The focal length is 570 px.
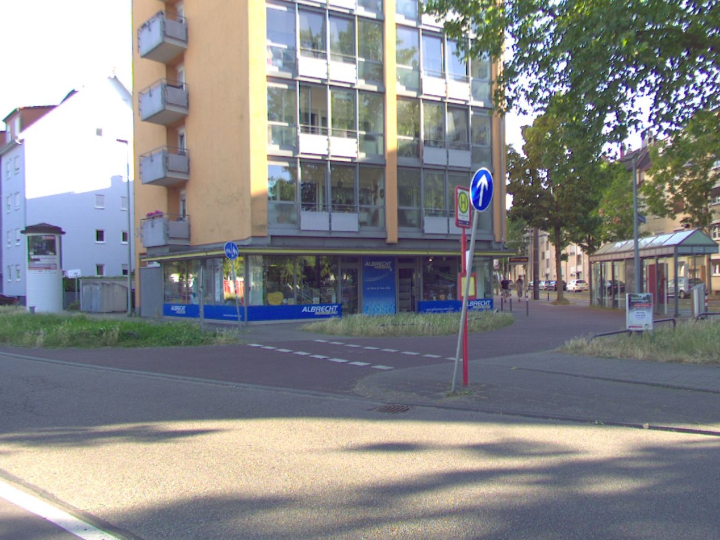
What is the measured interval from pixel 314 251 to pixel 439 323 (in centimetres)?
550

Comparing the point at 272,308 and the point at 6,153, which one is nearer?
the point at 272,308

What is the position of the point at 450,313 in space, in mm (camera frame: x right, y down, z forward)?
(3461, 1605, 21455)

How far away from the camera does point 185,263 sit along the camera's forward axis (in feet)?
80.9

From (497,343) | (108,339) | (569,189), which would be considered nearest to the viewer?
(497,343)

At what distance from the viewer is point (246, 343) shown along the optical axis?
1570 cm

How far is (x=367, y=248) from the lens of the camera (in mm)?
21811

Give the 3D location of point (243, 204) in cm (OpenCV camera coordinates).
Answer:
(-426, -234, 2132)

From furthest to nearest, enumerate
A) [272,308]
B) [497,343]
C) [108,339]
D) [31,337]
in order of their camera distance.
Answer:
[272,308], [31,337], [108,339], [497,343]

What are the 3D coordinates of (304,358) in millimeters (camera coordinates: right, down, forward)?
(-1219, 1921, 12792)

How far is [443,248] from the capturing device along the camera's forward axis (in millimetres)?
23126

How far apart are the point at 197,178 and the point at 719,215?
38.9 meters

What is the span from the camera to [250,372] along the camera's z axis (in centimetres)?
1090

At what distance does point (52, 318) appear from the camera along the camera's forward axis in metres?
21.2

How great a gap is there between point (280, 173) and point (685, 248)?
15.2 meters

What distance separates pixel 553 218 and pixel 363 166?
16922mm

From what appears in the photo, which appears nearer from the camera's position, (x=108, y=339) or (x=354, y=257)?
(x=108, y=339)

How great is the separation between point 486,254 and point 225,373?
15.0 meters

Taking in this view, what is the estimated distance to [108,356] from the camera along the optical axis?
13.9 m

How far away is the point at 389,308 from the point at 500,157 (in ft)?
25.8

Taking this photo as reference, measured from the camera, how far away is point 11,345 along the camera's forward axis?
16.8 metres

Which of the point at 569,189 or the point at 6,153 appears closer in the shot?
the point at 569,189

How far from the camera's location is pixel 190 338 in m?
15.7
